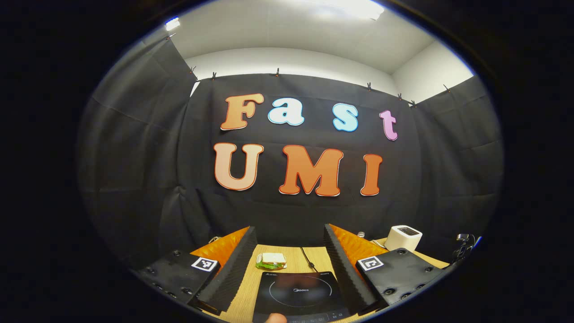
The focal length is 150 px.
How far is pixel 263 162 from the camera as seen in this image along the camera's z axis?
798 millimetres

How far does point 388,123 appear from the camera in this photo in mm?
864

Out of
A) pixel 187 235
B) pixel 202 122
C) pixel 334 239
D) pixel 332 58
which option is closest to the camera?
pixel 334 239

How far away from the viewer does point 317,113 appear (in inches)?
33.42

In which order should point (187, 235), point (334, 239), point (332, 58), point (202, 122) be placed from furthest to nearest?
point (332, 58)
point (202, 122)
point (187, 235)
point (334, 239)

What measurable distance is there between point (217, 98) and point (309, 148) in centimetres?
78.2

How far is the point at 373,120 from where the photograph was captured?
2.811ft

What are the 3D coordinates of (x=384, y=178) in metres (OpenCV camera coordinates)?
(0.666, 0.119, 0.800)

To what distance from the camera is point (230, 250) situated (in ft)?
0.287

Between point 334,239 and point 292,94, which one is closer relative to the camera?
point 334,239

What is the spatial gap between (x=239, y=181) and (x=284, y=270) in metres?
0.587

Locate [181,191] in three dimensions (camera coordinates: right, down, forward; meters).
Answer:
(-0.643, 0.203, 0.697)

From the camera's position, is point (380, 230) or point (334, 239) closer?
point (334, 239)

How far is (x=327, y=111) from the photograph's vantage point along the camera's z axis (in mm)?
853

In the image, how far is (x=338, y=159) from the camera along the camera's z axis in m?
0.797

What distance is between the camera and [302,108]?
852mm

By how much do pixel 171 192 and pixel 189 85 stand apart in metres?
0.943

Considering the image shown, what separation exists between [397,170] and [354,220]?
20.29 inches

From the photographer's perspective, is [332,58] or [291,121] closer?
[291,121]

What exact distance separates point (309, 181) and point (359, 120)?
1.942 feet

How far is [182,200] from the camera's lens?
0.685 metres

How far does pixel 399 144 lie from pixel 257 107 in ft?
3.547

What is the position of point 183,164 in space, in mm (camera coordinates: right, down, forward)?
(-645, 11, 736)
